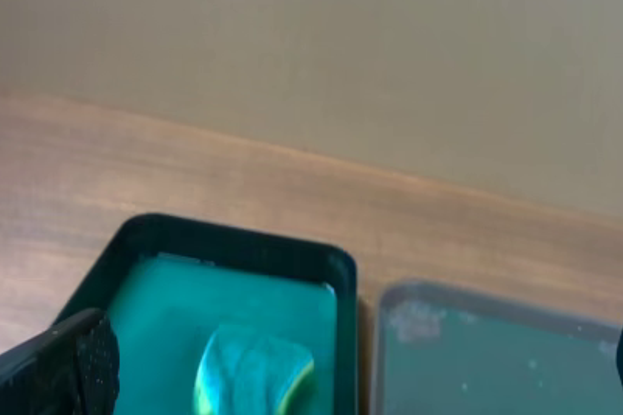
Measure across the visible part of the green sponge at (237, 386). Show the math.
True size ≈ 5.9 cm
Edge pixels: (198, 374), (290, 403)
Size in pixels = √((290 − 198)² + (403 − 374)²) = 96 px
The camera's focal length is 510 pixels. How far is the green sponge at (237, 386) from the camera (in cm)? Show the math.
Depth = focal length × true size / size in pixels = 510 × 5.9 / 96 = 31.3 cm
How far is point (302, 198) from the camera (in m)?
0.561
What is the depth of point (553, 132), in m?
0.624
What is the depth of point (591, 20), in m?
0.562
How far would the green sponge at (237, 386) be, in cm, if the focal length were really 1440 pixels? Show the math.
Depth = focal length × true size / size in pixels = 1440 × 5.9 / 96 = 88.5 cm
